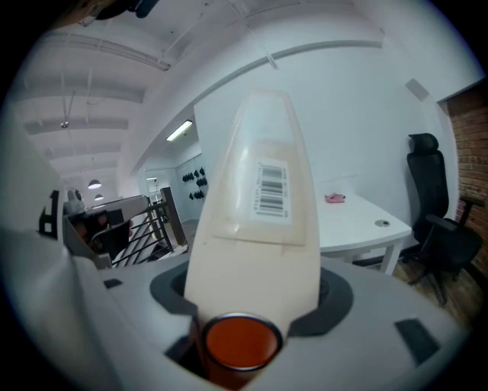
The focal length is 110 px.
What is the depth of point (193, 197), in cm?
435.8
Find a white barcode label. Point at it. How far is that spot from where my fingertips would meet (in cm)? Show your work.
Where the fingertips would meet: pixel (239, 248), depth ≈ 10.7 cm
White barcode label: pixel (271, 201), depth ≈ 7.7 cm
Forward = object depth − fingertip depth = 7.7 − 10.7 = -3.0 cm
Right of the fingertips ≈ 2.4 cm
Down from the fingertips ≈ -4.8 cm
Distance = √(forward² + right² + down²) = √((-3.0)² + 2.4² + (-4.8)²) = 6.1 cm
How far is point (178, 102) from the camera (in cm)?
123.3
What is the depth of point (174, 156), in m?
4.385
